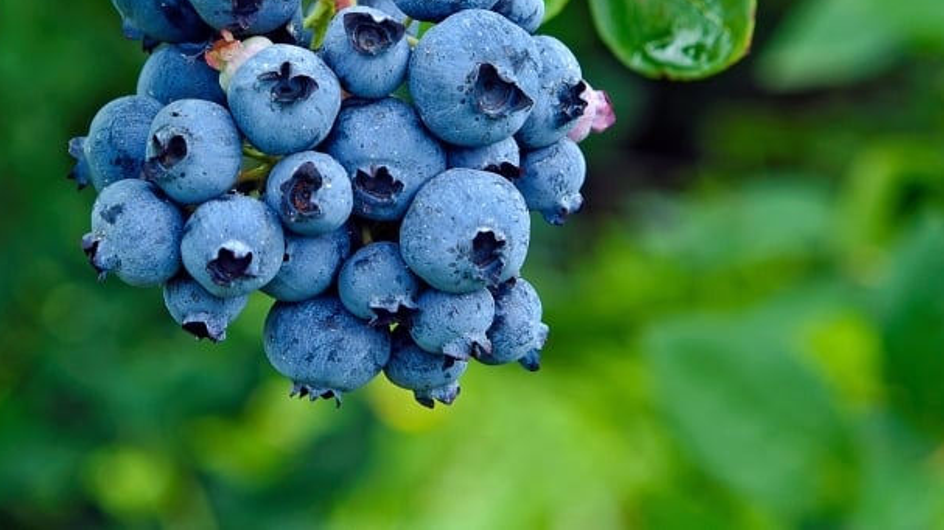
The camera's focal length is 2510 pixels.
<question>What is the depth value of point (244, 45)?
(A) 7.0 inches (B) 11.5 inches</question>
<answer>(B)</answer>
<question>Depth to the blueberry cluster located at (338, 149), please.
(A) 11.5 inches (B) 22.8 inches</question>
<answer>(A)</answer>
<question>Could you estimate how far the blueberry located at (472, 78) is from the camera?
(A) 3.1 inches (B) 4.8 inches (C) 11.2 inches (D) 7.3 inches</question>
<answer>(C)</answer>
